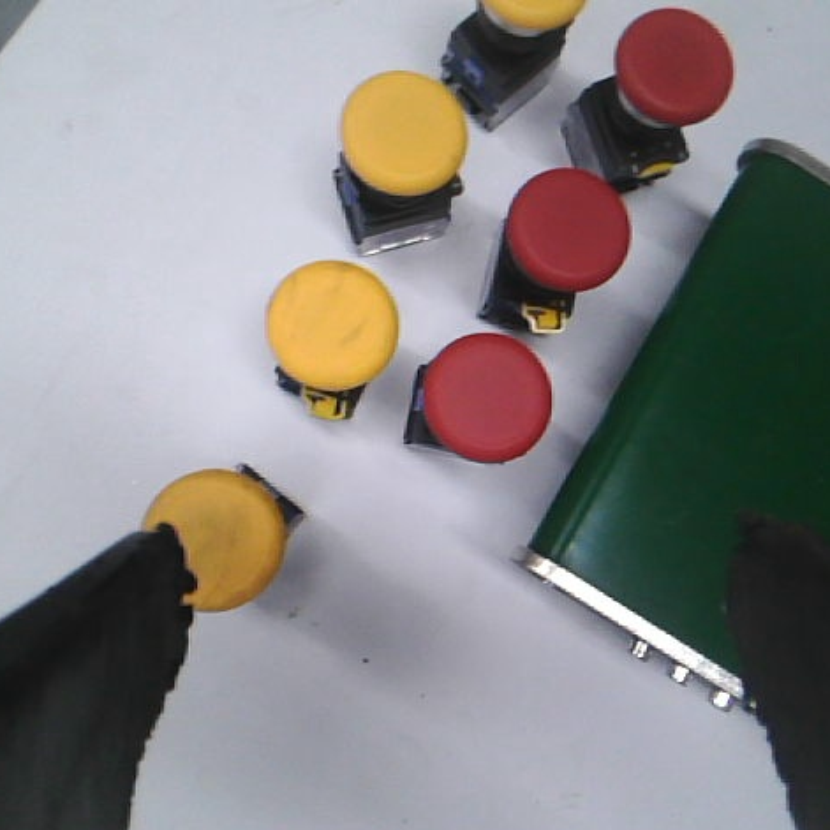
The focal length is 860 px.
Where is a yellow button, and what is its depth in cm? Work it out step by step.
Position in the image: (217, 536)
Endpoints: (188, 475), (256, 593)
Apparent size = sqrt((256 - 188)^2 + (593 - 475)^2) = 136 px
Actual size ≈ 3.7 cm
Distance from the camera = focal length * actual size / apparent size = 860 * 3.7 / 136 = 23.4 cm
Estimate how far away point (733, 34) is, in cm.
35.9
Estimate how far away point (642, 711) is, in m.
0.318
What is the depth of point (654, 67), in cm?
26.9
